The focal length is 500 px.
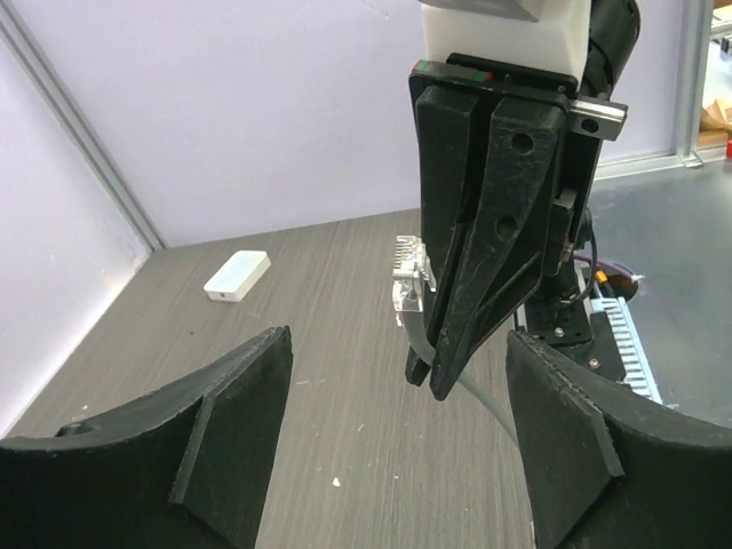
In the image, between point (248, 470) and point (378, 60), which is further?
point (378, 60)

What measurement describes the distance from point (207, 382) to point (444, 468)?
0.427m

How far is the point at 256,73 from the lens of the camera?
0.812 metres

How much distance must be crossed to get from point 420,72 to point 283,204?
797 millimetres

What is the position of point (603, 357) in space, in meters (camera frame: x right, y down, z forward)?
(0.256, 0.090, 0.513)

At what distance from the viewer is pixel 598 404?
0.271 feet

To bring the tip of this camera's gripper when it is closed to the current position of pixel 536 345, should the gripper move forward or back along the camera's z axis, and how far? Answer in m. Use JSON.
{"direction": "back", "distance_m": 0.030}

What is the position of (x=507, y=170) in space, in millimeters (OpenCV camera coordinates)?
(50, -37, 172)

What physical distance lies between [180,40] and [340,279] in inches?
17.92

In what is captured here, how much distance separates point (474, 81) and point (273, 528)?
1.509 feet

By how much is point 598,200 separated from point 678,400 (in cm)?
37.5

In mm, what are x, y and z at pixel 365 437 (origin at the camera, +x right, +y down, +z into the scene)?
(0, 176, 534)

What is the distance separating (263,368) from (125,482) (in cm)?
5.9

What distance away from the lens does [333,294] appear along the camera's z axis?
29.60 inches

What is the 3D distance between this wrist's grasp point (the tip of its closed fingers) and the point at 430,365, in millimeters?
63

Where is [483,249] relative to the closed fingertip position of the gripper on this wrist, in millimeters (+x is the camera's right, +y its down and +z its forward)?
(36, -28, 39)

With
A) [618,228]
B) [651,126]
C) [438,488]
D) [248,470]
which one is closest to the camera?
[248,470]

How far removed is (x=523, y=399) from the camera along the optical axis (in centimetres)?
12.0

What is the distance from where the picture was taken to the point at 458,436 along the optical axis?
500mm

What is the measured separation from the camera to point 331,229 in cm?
90.7

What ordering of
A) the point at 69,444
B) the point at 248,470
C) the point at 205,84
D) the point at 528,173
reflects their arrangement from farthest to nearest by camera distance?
1. the point at 205,84
2. the point at 528,173
3. the point at 248,470
4. the point at 69,444

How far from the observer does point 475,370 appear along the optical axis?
1.836 feet

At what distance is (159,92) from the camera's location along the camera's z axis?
861 mm

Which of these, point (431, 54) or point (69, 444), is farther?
point (431, 54)

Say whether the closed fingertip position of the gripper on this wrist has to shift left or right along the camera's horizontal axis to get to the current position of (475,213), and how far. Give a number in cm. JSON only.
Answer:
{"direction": "right", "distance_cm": 3.5}

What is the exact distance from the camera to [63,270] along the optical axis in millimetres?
873

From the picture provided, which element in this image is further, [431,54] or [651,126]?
[651,126]
